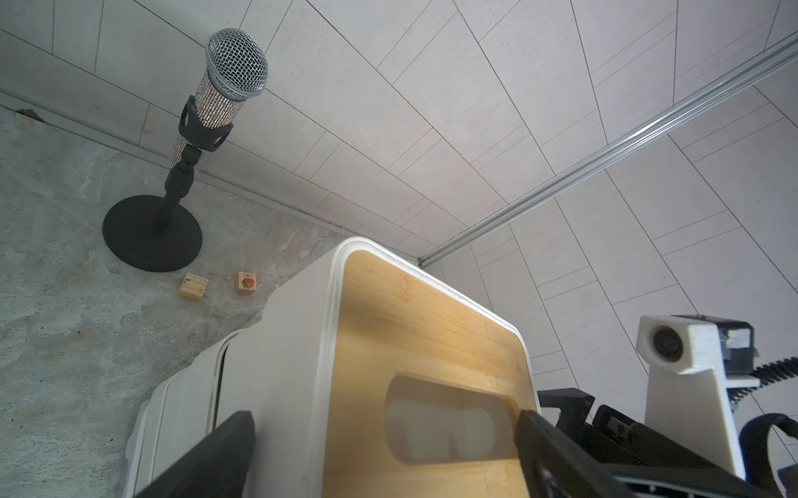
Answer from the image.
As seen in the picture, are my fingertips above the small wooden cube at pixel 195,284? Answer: No.
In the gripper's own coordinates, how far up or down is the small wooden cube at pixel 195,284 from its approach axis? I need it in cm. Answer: Down: 12.4 centimetres.
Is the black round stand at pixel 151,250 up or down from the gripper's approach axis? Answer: Down.
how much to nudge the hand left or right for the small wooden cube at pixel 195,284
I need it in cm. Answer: Left: 28.0 centimetres.
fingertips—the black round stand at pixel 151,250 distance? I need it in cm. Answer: 44.1 centimetres.
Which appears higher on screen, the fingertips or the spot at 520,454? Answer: The fingertips.
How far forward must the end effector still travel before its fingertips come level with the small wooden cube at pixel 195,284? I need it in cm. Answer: 28.8 centimetres.
